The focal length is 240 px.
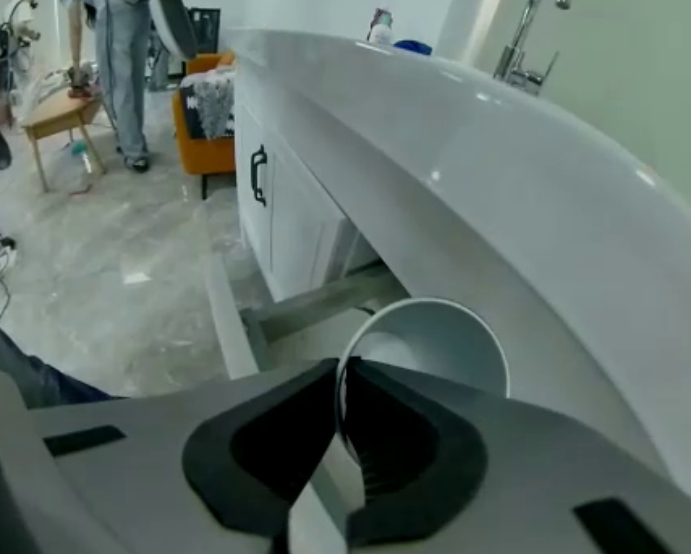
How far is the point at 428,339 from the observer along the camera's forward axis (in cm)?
13.3

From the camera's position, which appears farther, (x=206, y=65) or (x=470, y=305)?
(x=206, y=65)

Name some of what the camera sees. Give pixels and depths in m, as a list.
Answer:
- sink (525,188): 0.059 m
- drawer (311,311): 0.265 m
- paper cup (429,336): 0.131 m

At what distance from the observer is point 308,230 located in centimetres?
32.3

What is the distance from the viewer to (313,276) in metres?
0.35

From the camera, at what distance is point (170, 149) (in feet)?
4.28

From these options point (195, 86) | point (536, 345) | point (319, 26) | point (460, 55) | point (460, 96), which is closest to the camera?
point (460, 96)

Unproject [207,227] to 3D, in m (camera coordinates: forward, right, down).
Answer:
(1.012, -0.637, -0.212)

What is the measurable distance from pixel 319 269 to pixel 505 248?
0.27 m

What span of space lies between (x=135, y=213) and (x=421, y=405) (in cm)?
142.2

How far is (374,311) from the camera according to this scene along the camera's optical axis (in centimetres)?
32.2

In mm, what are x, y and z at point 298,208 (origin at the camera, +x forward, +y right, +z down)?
(333, -68, -98)

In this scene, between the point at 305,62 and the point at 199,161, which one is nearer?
the point at 305,62

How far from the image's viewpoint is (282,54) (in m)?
0.16

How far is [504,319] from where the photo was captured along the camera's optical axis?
112 millimetres

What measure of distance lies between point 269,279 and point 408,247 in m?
0.61

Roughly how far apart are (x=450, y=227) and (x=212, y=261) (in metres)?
0.17

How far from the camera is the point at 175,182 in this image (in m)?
1.14
